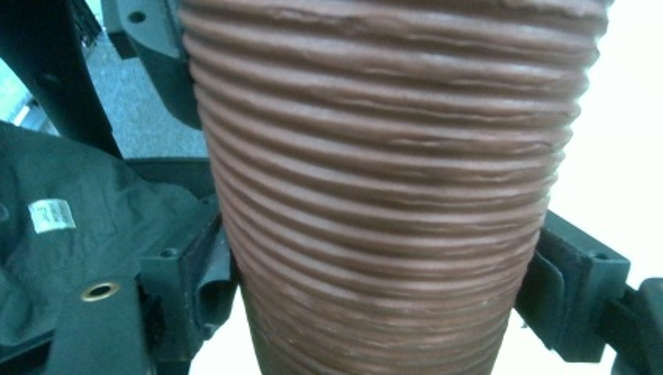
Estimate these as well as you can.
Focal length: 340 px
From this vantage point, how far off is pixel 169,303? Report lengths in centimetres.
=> 6.6
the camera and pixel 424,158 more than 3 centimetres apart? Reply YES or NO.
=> YES
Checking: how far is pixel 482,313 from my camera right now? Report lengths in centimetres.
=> 6.5
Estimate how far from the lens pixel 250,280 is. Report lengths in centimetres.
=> 6.9
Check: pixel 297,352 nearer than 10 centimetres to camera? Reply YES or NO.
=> YES
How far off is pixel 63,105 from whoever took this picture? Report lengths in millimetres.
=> 372
